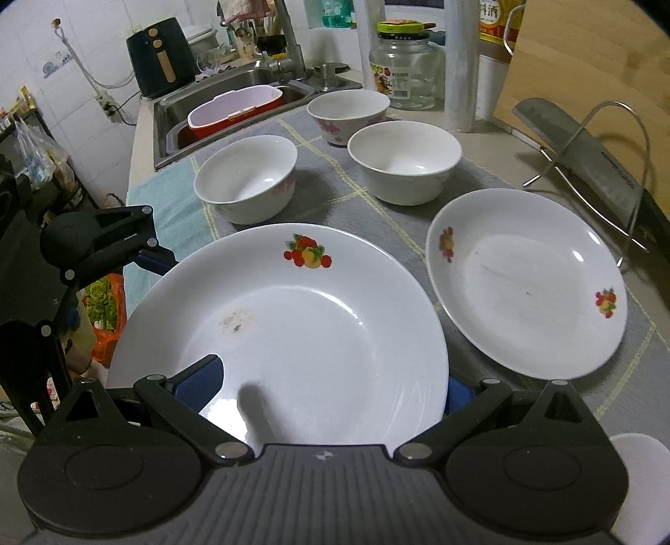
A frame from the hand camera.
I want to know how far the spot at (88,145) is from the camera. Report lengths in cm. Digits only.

129.2

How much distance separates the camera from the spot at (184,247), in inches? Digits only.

11.8

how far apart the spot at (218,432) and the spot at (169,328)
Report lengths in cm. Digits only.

12.1

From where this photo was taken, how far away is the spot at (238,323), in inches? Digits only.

6.7

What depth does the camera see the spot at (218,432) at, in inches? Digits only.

2.4

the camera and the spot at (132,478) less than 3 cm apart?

no

